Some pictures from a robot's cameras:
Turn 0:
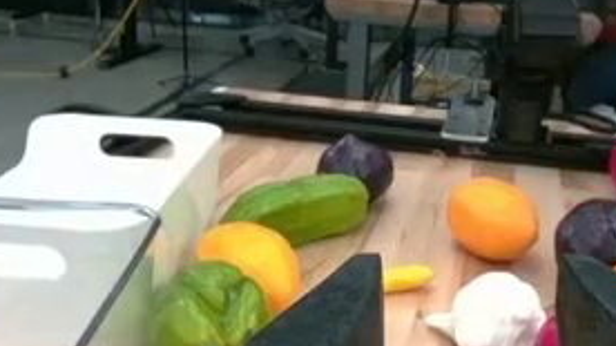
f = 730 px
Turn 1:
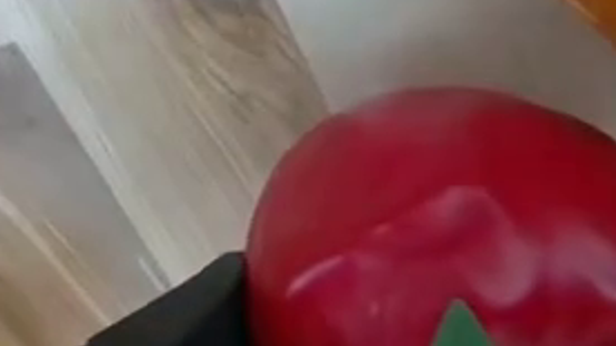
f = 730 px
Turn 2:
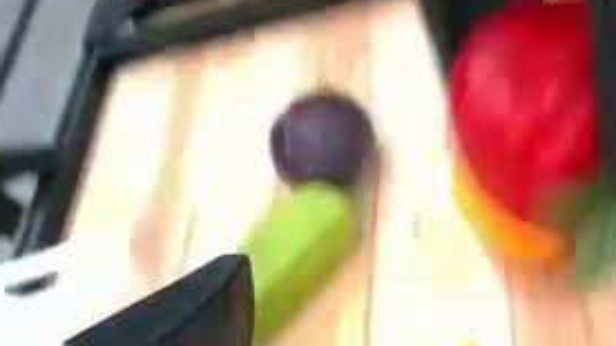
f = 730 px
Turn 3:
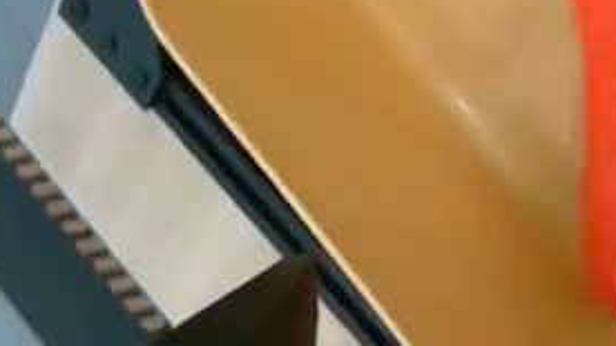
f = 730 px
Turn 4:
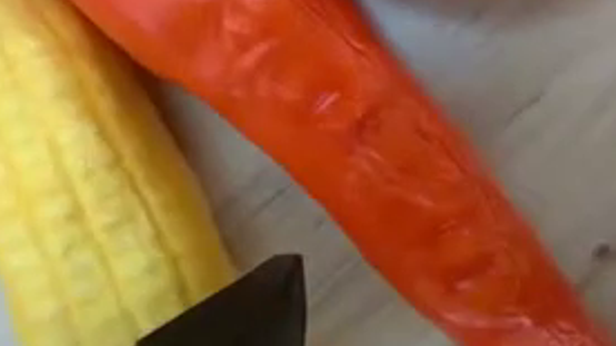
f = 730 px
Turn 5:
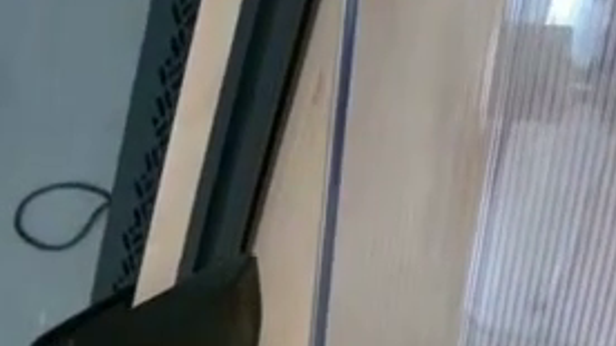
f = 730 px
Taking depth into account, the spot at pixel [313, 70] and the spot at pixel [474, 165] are 0.068 m apart.
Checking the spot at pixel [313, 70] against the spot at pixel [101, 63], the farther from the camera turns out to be the spot at pixel [101, 63].
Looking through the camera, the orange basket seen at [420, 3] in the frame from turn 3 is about 0.242 m away.
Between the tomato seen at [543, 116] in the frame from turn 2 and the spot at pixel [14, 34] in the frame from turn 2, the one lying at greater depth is the spot at pixel [14, 34] in the frame from turn 2.
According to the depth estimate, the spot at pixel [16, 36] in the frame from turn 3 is 1.865 m from the camera.
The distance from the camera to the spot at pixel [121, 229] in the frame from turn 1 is 0.143 m.
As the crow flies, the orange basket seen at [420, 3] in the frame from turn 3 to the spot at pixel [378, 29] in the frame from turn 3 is 0.017 m.
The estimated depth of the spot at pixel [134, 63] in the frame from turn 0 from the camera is 4.705 m.
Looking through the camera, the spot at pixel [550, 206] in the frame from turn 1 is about 0.079 m away.
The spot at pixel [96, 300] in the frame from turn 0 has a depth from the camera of 0.404 m.
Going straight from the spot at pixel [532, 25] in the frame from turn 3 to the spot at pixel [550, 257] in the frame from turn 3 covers 0.075 m.
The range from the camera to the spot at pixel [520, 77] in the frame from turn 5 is 0.234 m.
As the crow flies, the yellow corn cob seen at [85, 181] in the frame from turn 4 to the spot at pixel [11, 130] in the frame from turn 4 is 0.015 m.
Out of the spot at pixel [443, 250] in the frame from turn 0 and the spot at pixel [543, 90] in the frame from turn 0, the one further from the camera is the spot at pixel [543, 90] in the frame from turn 0.
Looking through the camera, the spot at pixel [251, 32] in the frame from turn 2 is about 0.595 m away.
